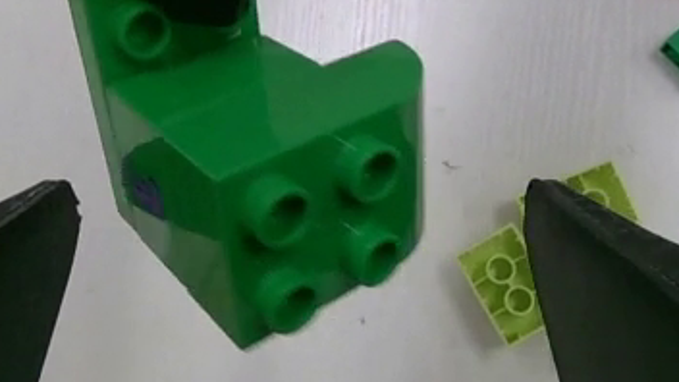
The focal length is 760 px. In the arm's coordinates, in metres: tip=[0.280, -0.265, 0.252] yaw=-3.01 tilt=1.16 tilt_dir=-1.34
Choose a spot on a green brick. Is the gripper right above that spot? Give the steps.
Green brick: at (261, 163)
Going straight down, the gripper lands at: (294, 197)
Offset right in the picture ≈ 0.009 m (measured parallel to the ground, though from here the point appears left of the landing spot)
Offset up in the picture ≈ -0.003 m
Picture right, in the arm's axes = (cos(yaw), sin(yaw)) = (cos(-3.01), sin(-3.01)) = (-0.991, -0.131)
Picture up, in the arm's axes = (-sin(yaw), cos(yaw)) = (0.131, -0.991)
Move = offset right × picture right + offset up × picture up = 0.009 × (-0.991, -0.131) + (-0.003) × (0.131, -0.991) = (-0.009, 0.002) m
Target = tip + move = (0.280, -0.265) + (-0.009, 0.002) = (0.271, -0.263) m
Length of the move = √((-0.009)² + 0.002²) = 0.009 m
Lined up (within 0.02 m)? 0.009 < 0.02, so yes
